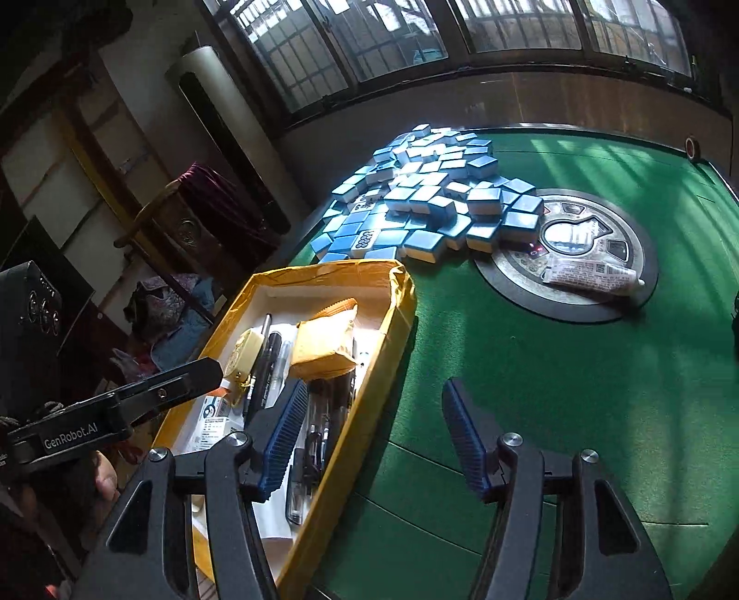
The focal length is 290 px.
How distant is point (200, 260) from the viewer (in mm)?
910

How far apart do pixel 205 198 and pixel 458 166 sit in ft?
3.09

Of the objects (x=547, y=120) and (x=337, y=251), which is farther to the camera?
(x=547, y=120)

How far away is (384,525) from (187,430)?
25.6 cm

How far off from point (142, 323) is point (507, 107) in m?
2.15

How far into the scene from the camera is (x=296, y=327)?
319 mm

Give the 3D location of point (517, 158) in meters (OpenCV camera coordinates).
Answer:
(0.265, -0.279, 0.408)

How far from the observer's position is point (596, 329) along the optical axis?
0.18 m

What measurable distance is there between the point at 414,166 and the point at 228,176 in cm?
157.3

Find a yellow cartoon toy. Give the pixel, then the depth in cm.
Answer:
(245, 353), 28.1 cm

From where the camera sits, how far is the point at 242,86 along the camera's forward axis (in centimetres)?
128.0

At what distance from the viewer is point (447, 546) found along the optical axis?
5.37 inches

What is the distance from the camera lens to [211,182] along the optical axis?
896 mm

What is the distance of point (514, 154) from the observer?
42.0 centimetres

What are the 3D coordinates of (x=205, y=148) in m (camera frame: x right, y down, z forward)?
(-1.018, -1.009, 1.319)

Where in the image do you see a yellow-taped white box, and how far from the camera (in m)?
(393, 323), 0.218 m

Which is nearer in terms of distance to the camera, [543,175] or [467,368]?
[467,368]

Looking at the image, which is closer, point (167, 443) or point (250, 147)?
point (167, 443)

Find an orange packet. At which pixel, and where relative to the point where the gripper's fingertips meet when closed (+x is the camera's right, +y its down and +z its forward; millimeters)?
[326, 344], offset (-37, -11, 97)

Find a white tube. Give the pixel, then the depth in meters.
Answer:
(591, 277), 0.202 meters

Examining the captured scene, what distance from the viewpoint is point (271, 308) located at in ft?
1.18
